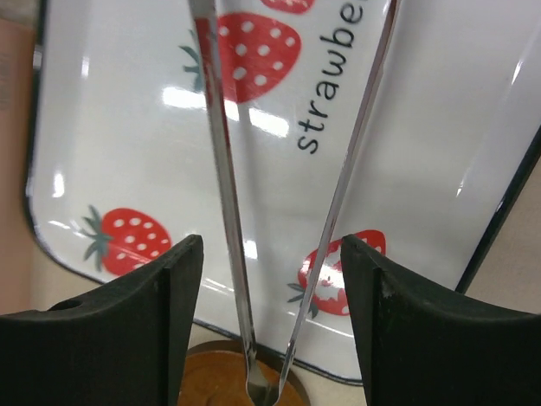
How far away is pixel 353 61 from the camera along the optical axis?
17.2cm

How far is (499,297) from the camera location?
0.19m

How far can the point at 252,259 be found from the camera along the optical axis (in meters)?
0.21

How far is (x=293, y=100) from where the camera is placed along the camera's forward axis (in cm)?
18.3

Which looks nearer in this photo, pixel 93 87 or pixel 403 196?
pixel 403 196

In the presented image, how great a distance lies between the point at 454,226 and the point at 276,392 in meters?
0.15

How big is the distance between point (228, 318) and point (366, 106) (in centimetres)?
15.0

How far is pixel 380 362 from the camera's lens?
0.10m

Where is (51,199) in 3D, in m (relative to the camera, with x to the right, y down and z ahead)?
(-0.144, -0.002, 0.222)

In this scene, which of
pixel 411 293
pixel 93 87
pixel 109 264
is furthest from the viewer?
pixel 109 264

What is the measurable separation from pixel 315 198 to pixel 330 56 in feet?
0.25

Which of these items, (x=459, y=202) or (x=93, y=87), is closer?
(x=459, y=202)

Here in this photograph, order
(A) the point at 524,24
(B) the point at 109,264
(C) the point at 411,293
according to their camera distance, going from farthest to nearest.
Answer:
1. (B) the point at 109,264
2. (A) the point at 524,24
3. (C) the point at 411,293

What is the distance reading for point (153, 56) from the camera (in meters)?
0.19

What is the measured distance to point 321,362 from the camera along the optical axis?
205 mm

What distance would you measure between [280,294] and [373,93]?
0.420 ft

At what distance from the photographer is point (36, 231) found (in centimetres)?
22.2

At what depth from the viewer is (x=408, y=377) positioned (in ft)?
0.25

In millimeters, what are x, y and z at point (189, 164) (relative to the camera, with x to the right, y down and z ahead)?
(-49, -23, 204)

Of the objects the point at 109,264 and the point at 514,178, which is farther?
the point at 109,264

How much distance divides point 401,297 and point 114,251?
199 mm

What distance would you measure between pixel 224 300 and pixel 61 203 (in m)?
0.12

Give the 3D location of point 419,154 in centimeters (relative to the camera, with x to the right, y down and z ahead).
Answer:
(7.8, -2.5, 17.6)
